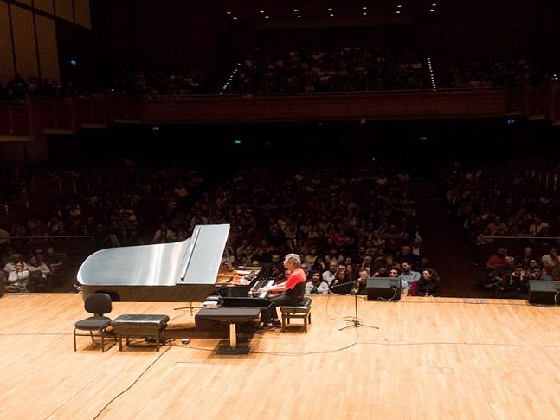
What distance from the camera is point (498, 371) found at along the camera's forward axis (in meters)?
6.18

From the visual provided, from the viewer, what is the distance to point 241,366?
649 centimetres

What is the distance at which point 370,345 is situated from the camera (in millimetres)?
7004

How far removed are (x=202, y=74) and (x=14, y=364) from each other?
15133mm

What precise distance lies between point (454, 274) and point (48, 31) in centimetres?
1399

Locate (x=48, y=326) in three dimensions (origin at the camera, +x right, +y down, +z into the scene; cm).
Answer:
(-305, 153, 801)

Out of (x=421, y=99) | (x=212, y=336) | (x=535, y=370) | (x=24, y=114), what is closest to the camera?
(x=535, y=370)

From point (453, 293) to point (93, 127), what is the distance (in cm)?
1087

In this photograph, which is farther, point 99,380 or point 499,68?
point 499,68

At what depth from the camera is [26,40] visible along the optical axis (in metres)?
17.4

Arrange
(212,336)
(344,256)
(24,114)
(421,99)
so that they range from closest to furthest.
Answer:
1. (212,336)
2. (344,256)
3. (24,114)
4. (421,99)

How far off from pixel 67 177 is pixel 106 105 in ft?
8.10

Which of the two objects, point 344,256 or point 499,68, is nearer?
point 344,256

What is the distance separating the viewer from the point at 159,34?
22.2m

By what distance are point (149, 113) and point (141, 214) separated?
4.60 meters

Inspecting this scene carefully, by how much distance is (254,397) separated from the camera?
575 centimetres

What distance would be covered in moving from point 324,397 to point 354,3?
54.3 ft

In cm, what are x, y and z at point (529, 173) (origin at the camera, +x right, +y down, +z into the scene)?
(651, -95, 1588)

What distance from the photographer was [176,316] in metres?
8.29

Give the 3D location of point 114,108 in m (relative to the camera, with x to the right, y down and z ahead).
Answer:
(-4.70, -2.88, 17.25)

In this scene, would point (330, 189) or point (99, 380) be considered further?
point (330, 189)

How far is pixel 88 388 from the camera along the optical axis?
6.03 m

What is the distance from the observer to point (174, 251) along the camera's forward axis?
7.58m
